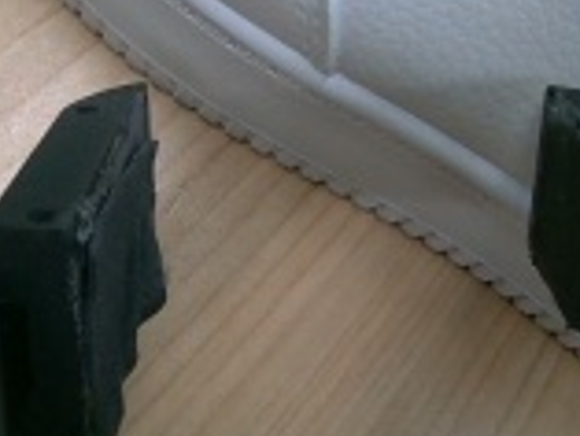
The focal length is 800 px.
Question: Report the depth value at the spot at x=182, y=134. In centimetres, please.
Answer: roughly 13.9 cm

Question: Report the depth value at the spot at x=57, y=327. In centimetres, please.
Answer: roughly 7.2 cm

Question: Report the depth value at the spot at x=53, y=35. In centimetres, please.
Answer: roughly 13.6 cm

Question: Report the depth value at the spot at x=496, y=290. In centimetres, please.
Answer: roughly 14.7 cm

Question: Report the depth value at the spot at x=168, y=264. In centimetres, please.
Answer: roughly 13.3 cm

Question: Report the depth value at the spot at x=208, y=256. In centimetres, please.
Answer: roughly 13.5 cm

